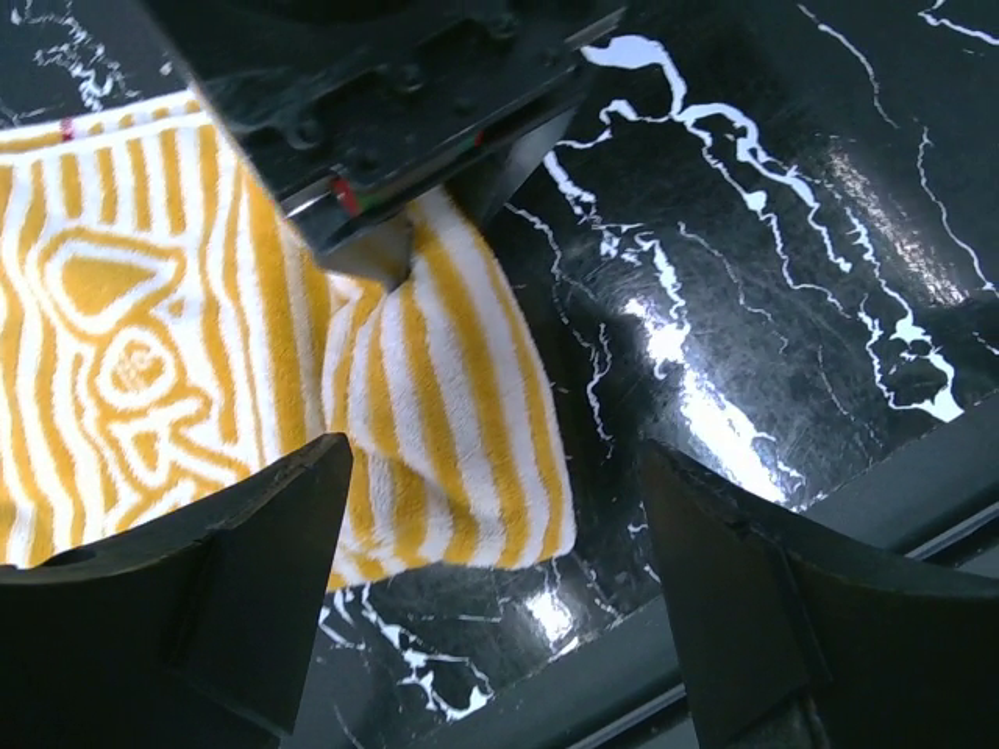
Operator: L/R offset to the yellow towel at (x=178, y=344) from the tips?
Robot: 11.9 centimetres to the left
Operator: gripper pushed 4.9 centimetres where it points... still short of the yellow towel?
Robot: yes
